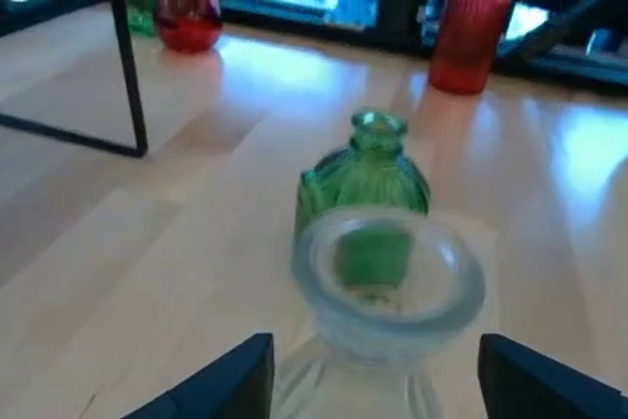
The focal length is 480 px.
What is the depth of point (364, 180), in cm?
21.9
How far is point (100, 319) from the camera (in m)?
0.212
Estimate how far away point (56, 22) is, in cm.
50.2
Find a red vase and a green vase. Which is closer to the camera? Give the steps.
Red vase: pixel (478, 38), depth ≈ 43.8 cm
Green vase: pixel (366, 175), depth ≈ 21.8 cm
Compare the depths: 21.8 < 43.8
Closer: green vase
